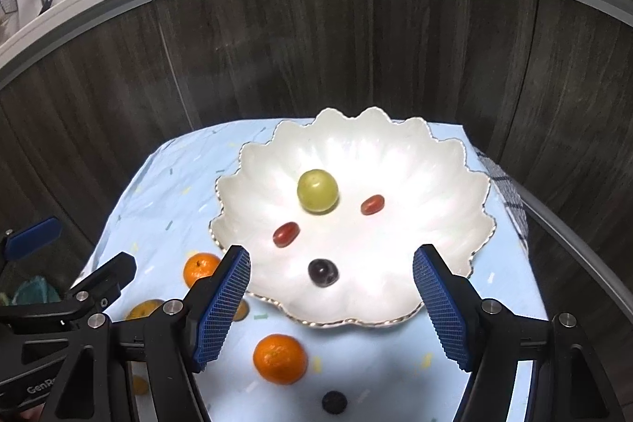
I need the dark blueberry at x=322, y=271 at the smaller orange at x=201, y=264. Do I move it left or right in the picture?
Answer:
Left
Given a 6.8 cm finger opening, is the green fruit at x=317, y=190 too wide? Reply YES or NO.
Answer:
NO
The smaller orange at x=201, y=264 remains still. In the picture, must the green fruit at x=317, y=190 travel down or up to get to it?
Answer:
Down
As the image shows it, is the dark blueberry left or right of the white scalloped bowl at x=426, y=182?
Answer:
Left
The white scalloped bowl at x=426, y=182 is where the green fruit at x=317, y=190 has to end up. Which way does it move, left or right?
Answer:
Right
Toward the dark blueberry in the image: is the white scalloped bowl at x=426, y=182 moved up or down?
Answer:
Down
